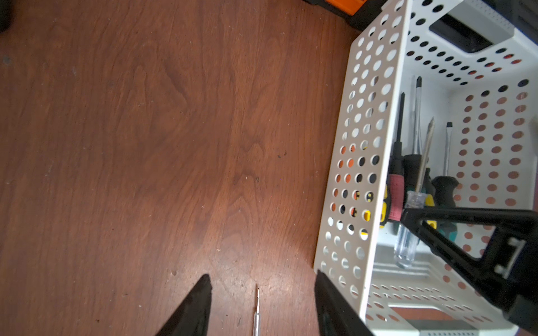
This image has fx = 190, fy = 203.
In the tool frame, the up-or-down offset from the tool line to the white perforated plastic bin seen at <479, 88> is 7 centimetres up.
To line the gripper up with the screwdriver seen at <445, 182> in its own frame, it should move 25 centimetres to the right and 4 centimetres down.
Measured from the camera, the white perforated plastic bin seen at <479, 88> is 26 centimetres away.
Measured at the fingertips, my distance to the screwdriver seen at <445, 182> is 30 centimetres.
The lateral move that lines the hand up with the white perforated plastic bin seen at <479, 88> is 29 centimetres to the right.
